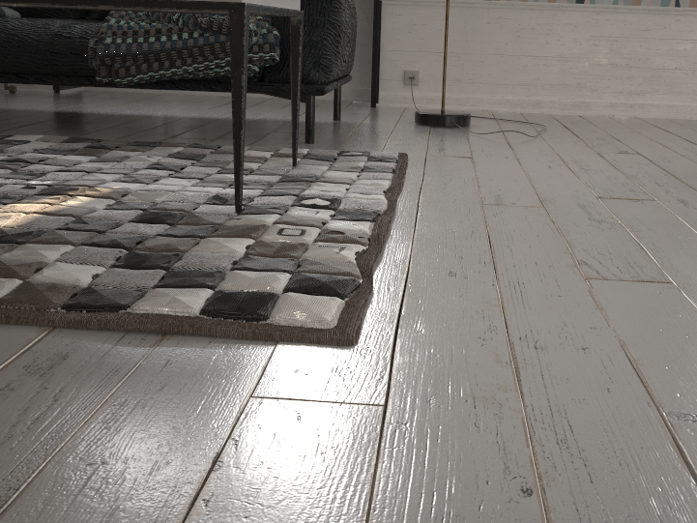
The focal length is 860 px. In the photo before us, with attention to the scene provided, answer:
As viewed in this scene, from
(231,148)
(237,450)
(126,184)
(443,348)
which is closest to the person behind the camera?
(237,450)

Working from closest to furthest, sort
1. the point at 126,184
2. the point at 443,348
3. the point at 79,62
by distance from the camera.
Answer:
the point at 443,348 < the point at 126,184 < the point at 79,62

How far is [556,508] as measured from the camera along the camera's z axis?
0.79 m

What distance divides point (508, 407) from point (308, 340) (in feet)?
1.02

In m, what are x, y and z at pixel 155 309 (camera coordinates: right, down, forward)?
(-0.27, 0.07, 1.24)

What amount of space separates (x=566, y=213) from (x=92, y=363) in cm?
129

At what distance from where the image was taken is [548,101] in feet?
14.9

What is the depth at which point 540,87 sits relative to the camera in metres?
4.56

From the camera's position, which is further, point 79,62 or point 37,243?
point 79,62

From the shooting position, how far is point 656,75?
4466 millimetres

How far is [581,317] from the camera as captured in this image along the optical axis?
4.27 feet

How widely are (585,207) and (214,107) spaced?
263cm

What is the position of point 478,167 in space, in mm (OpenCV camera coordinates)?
(416, -300, 2712)

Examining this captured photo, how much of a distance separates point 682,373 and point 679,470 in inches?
10.4

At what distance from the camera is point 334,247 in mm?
1563

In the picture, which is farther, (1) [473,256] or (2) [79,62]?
(2) [79,62]

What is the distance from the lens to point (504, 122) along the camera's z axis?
4067mm

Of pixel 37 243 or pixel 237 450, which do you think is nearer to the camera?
pixel 237 450

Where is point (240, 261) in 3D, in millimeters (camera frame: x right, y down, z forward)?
(-183, -1, 1476)

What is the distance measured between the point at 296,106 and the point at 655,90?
2752 mm

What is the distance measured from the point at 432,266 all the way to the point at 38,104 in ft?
10.5

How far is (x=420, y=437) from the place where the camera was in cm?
92

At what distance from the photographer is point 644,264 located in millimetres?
1612
